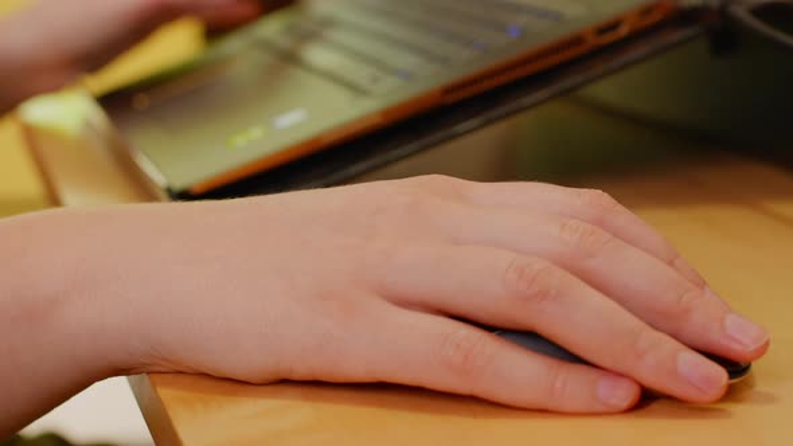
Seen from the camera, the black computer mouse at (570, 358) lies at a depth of 32.6 centimeters.
